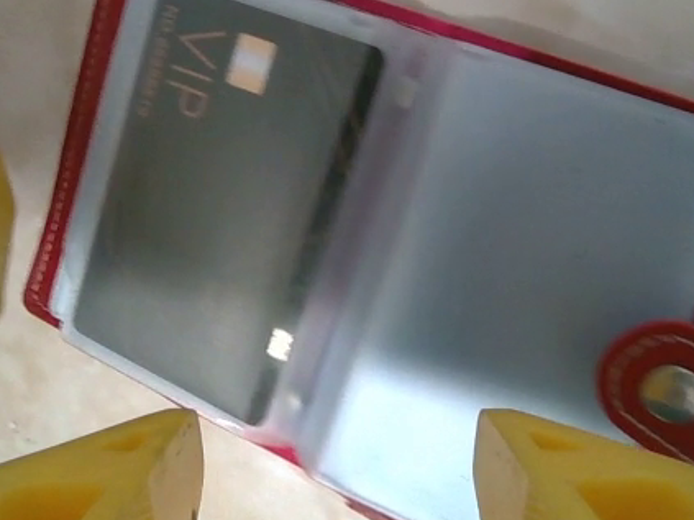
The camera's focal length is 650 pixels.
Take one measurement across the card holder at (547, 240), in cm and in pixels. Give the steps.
Physical size: about 10.2 cm
Edge pixels: (371, 515), (530, 49)
Size in pixels = sqrt((530 - 371)^2 + (515 - 49)^2) = 492 px
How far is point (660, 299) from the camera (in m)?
0.113
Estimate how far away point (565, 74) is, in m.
0.118
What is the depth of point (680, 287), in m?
0.112
